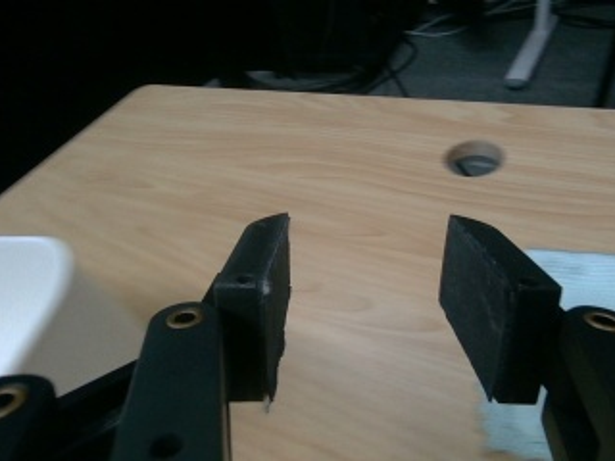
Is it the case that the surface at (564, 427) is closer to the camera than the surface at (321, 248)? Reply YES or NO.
YES
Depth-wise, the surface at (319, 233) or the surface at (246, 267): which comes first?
The surface at (246, 267)
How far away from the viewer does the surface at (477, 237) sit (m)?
0.087 m
